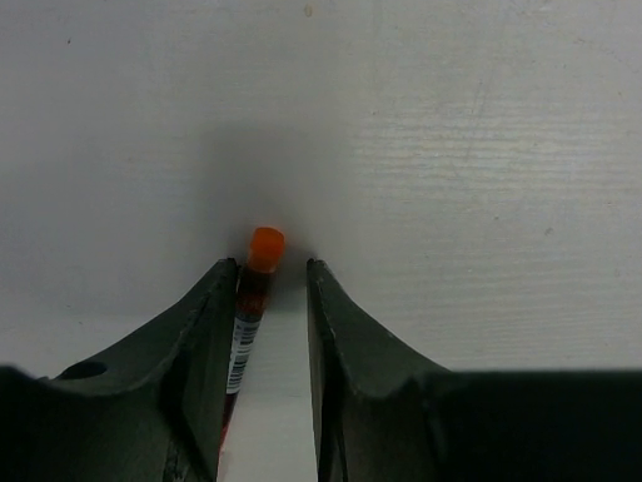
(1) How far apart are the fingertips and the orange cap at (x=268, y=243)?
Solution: It's 0.4in.
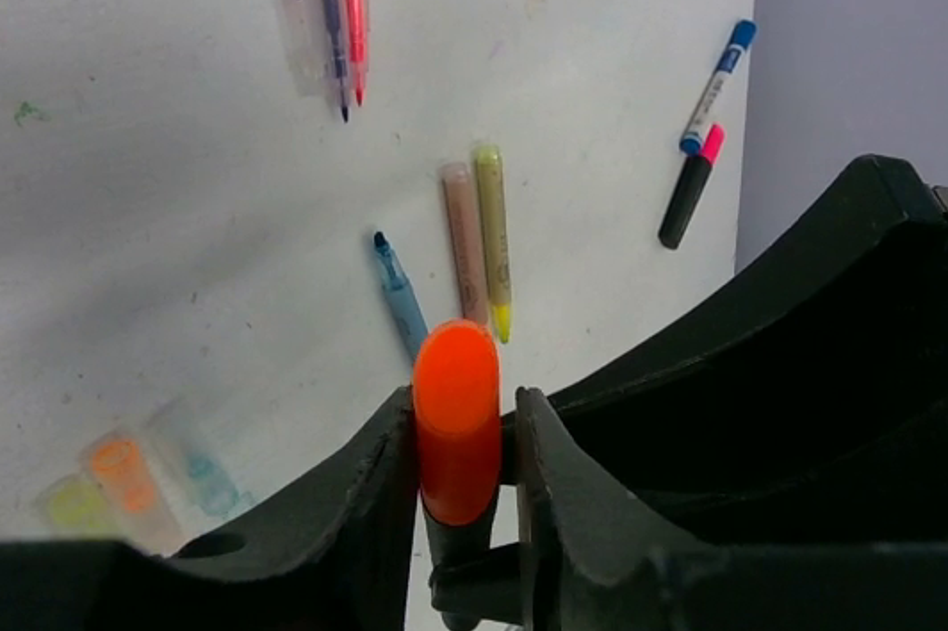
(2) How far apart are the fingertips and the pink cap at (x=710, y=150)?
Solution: It's 17.5in.
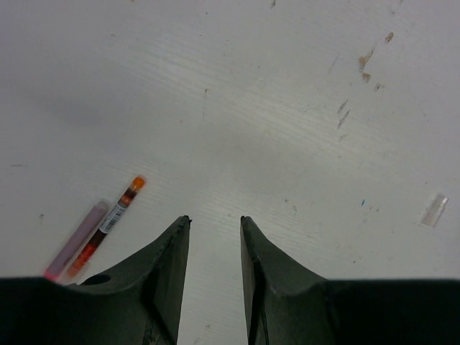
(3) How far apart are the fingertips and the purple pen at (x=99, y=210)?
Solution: It's 5.8in.
